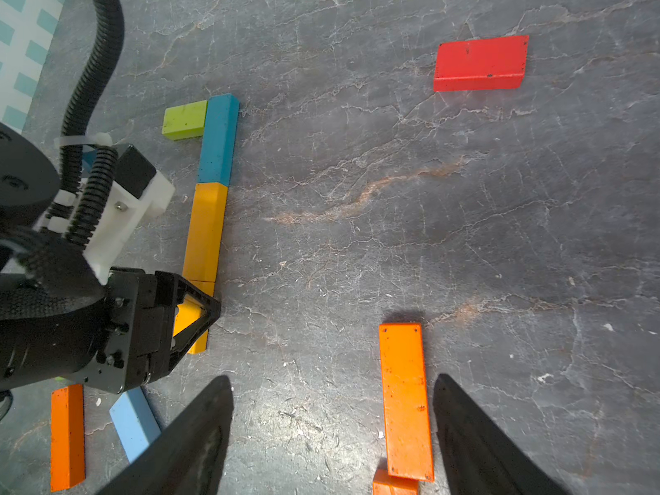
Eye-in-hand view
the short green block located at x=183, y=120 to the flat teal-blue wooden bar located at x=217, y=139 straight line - 0.06 m
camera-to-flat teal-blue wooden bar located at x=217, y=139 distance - 0.28 m
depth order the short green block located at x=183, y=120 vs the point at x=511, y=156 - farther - the short green block located at x=183, y=120
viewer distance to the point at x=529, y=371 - 0.18 m
